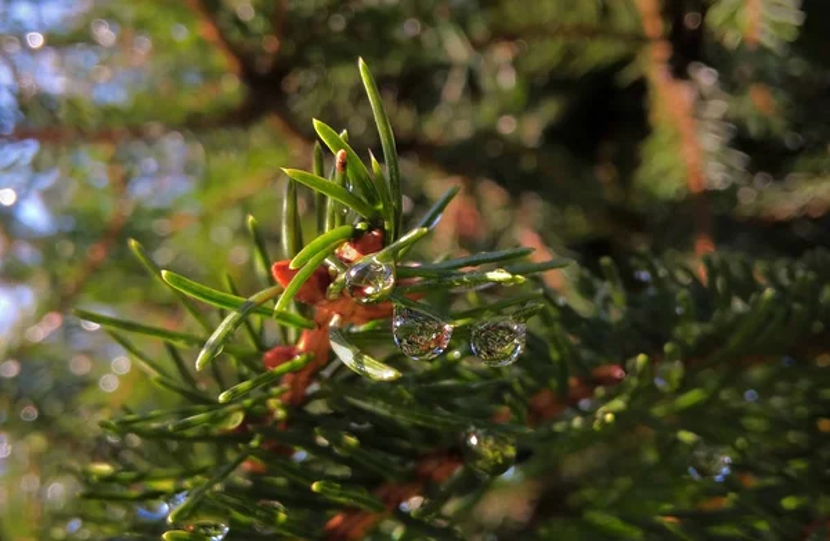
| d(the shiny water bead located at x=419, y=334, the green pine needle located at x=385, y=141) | 15 mm |
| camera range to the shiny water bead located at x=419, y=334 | 92 mm |
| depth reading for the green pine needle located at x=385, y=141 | 88 mm |
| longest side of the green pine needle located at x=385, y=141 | 13 mm |
